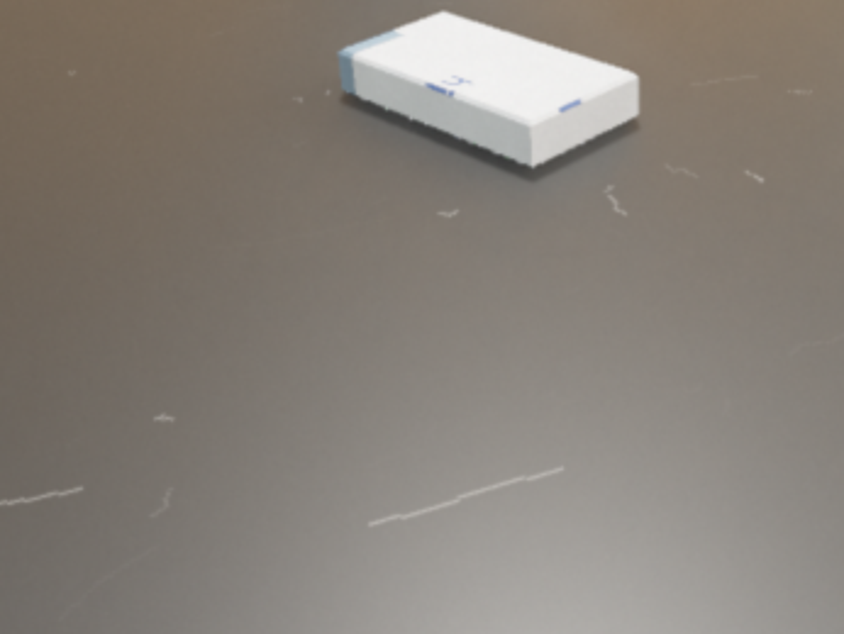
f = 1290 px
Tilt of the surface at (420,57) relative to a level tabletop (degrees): 0
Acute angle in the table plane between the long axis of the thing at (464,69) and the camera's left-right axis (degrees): 49
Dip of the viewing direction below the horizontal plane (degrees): 33
